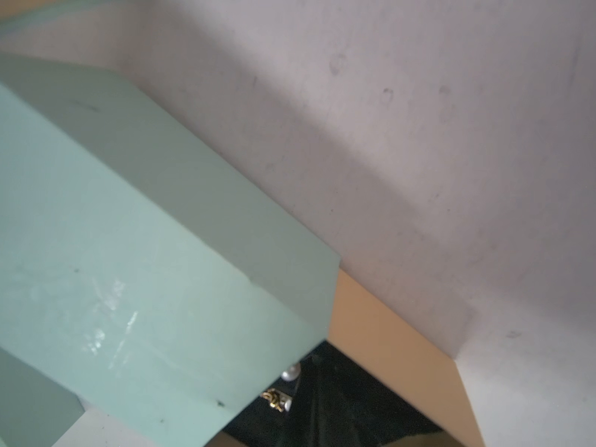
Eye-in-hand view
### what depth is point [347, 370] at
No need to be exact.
approx. 87 mm

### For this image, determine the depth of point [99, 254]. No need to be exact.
approx. 61 mm

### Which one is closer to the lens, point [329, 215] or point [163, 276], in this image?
point [163, 276]

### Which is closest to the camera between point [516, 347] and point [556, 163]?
point [556, 163]

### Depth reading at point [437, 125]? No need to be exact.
approx. 71 mm

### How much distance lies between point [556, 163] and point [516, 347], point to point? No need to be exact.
approx. 60 mm

